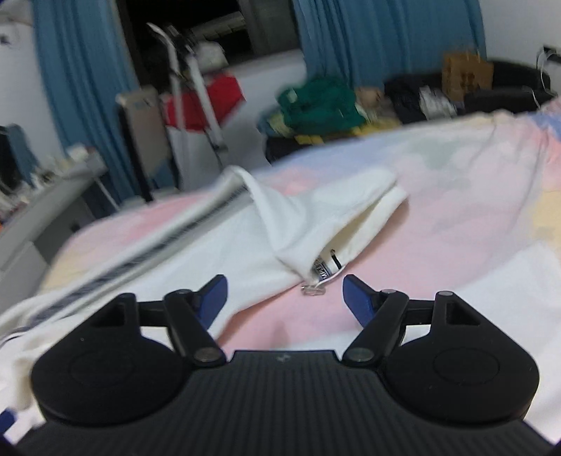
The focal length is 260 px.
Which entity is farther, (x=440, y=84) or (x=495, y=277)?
(x=440, y=84)

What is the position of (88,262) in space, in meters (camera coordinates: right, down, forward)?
(-0.395, 0.086, 0.406)

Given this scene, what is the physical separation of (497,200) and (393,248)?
19.2cm

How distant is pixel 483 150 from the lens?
0.374 metres

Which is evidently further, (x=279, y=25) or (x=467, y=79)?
(x=279, y=25)

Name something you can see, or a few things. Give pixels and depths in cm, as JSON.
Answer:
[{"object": "bed", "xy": [456, 210], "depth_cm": 28.9}, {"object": "label", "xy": [324, 272], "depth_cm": 26.3}]

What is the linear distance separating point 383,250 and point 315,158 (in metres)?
0.247

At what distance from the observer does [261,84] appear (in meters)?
1.409

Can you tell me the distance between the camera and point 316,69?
1.277 metres

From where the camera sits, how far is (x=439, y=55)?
1.126 m

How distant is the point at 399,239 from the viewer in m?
0.280

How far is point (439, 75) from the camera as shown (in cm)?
115.5

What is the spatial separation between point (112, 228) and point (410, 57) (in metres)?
1.606

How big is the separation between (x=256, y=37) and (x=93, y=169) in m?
1.393

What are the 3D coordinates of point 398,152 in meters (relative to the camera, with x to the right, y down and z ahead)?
(0.198, -0.119, 0.422)

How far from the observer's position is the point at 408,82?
98.1 centimetres

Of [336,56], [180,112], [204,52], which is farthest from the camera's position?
[204,52]

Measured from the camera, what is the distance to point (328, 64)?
1245 millimetres
